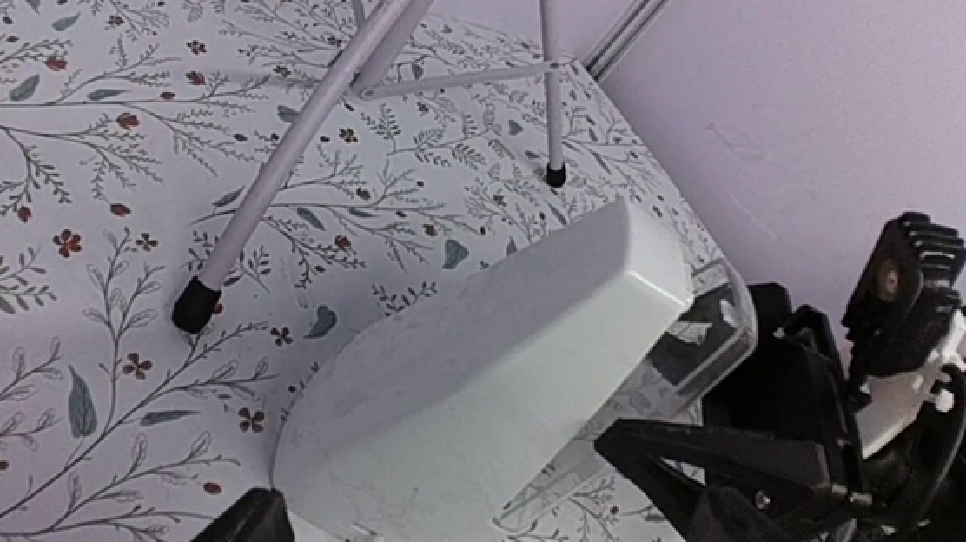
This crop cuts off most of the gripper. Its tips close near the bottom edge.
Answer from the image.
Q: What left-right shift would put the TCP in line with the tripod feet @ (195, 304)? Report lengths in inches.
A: Around 5.7 inches left.
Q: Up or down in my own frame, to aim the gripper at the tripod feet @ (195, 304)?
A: Go down.
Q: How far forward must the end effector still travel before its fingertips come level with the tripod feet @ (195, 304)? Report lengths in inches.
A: Looks like 6.3 inches.
